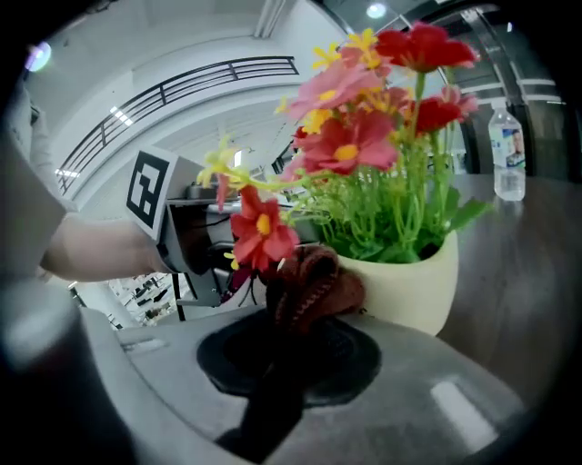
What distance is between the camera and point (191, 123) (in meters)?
1.34

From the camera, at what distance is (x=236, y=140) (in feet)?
9.53

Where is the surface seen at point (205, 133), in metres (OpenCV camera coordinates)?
(-1.548, -1.814, 1.876)

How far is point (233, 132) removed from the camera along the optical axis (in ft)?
8.10

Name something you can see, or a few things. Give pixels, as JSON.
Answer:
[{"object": "flower pot", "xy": [412, 280]}, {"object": "dark red cloth", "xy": [313, 285]}]

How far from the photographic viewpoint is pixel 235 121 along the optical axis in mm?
2147

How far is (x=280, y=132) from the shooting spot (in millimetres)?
3413

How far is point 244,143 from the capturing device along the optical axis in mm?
3255

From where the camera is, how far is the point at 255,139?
336.6cm

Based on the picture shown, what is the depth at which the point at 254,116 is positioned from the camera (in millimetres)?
2297

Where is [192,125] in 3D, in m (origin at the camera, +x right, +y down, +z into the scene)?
(-1.434, -1.556, 1.388)
